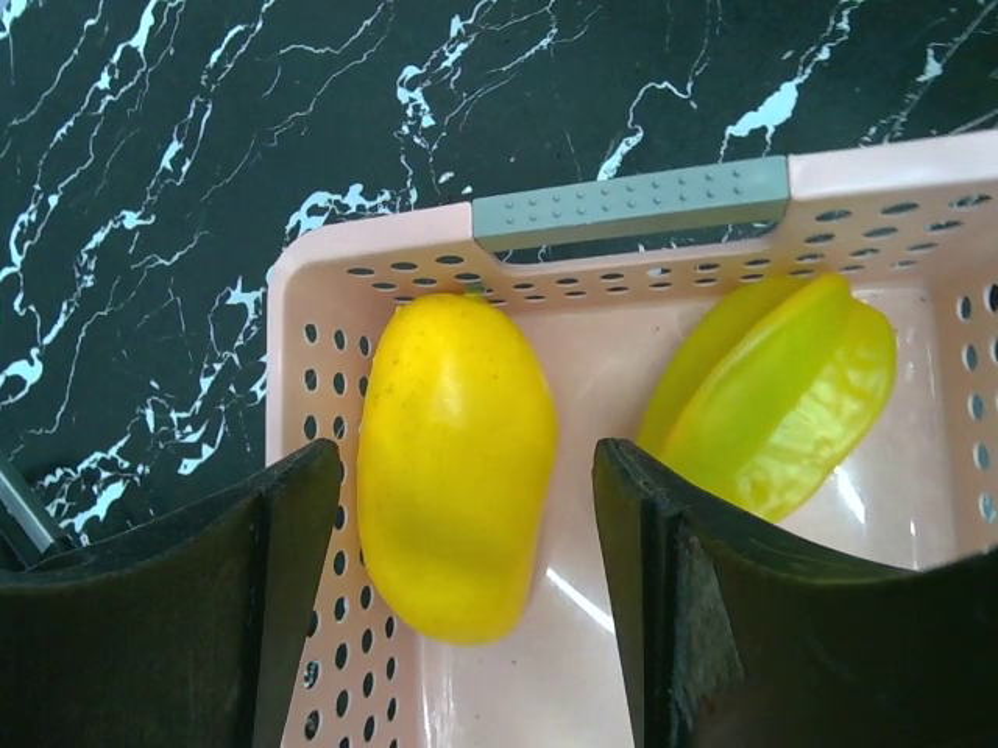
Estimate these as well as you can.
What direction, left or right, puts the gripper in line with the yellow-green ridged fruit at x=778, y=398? right
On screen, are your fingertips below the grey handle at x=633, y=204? Yes.
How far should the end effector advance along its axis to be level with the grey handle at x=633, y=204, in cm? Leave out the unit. 4.6
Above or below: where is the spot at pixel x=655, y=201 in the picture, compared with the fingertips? Above.
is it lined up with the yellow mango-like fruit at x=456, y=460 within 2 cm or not No.
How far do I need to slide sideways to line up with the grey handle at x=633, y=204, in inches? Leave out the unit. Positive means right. 1.6
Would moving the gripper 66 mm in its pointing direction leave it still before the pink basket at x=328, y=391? No.
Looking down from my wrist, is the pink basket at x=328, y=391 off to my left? Yes.
